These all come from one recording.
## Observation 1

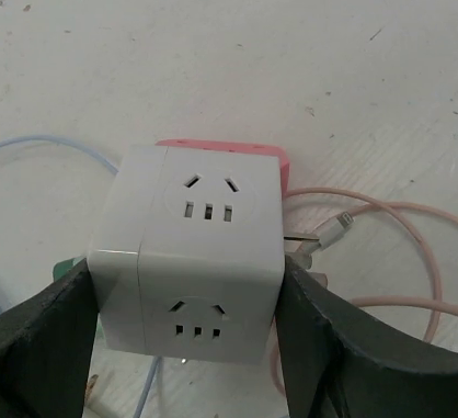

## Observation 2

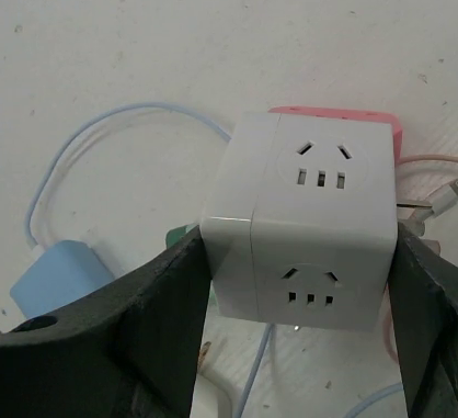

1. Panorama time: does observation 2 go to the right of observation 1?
no
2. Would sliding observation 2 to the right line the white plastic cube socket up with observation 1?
no
